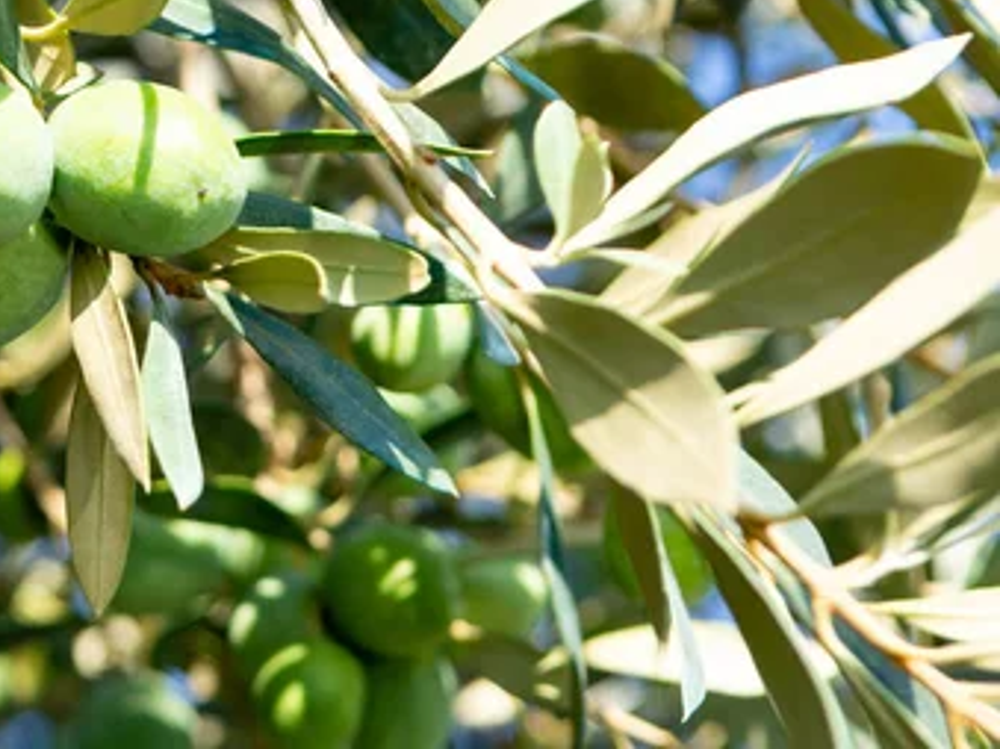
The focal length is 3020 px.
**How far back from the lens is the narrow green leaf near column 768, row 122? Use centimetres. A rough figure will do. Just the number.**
33

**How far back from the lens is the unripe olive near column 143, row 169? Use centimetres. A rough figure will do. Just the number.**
33

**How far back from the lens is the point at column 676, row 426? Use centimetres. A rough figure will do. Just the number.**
30

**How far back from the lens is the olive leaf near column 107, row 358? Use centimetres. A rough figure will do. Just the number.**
33

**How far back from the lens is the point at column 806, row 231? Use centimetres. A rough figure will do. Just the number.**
32

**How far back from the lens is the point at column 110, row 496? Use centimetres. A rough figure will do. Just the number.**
36

